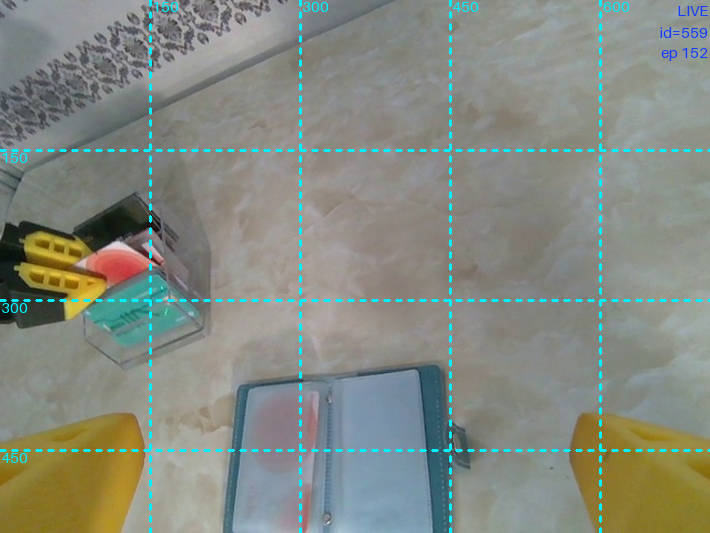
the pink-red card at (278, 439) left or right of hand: left
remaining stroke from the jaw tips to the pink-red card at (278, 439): 149 millimetres
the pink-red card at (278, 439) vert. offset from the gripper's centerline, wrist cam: down by 161 millimetres
